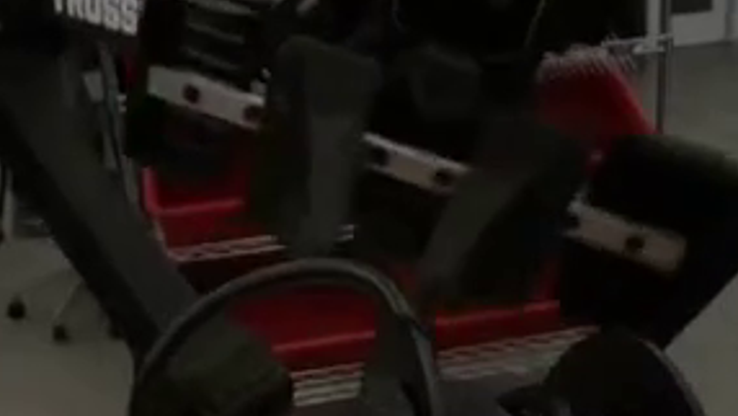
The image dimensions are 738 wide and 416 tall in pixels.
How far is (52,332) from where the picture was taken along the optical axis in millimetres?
2977

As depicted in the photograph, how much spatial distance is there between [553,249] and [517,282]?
0.72 inches

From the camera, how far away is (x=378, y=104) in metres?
0.250

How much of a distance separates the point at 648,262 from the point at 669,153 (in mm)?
32

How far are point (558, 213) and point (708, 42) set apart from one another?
5.516 m

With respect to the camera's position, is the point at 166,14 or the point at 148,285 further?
the point at 148,285

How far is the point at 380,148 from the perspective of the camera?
24.8 centimetres

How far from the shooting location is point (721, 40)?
5.253m

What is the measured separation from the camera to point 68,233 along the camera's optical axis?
470 millimetres

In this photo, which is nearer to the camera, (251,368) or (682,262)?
(682,262)

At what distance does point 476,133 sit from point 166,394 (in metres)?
0.269

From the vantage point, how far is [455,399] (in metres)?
0.097

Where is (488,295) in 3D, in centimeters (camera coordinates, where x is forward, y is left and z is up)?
(23.9, -3.4, -2.6)

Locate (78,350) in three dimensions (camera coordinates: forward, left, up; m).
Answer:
(2.807, 0.993, -0.487)

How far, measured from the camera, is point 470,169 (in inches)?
8.88

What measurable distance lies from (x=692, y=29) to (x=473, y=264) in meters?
5.423

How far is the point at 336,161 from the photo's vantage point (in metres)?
0.223

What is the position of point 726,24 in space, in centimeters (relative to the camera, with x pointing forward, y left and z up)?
(517.2, -216.6, 110.1)

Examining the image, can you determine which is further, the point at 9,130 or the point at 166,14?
the point at 9,130

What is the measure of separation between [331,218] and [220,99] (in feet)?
0.214

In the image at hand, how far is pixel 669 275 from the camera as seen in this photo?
0.249 meters
